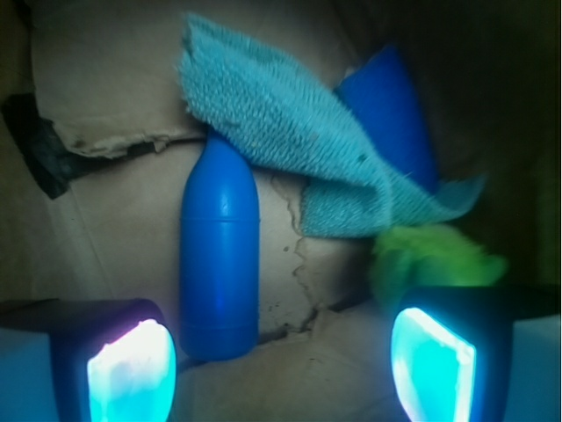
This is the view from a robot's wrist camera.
Along the optical axis, the surface at [104, 278] is offset behind the teal cloth near [289, 132] by 1.0 inches.
From the lens, the surface at [270, 360] is about 5.5 inches away.
Between the surface at [122, 202] and the blue bottle near [218, 256], the one closer to the camera is the blue bottle near [218, 256].
Measured in 3D, the distance from the teal cloth near [289, 132] to the blue bottle near [218, 256] is 2.1 inches.
